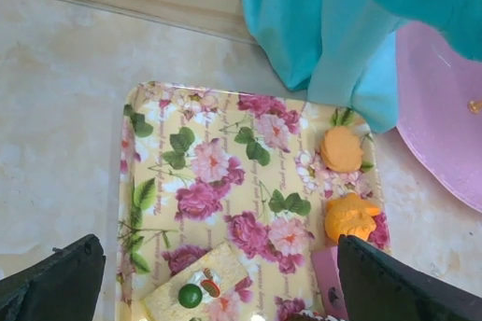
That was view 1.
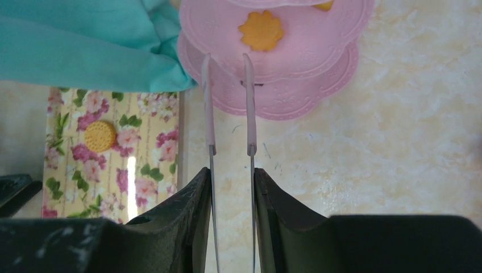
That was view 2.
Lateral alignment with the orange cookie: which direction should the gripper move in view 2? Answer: left
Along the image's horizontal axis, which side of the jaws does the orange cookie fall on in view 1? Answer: right
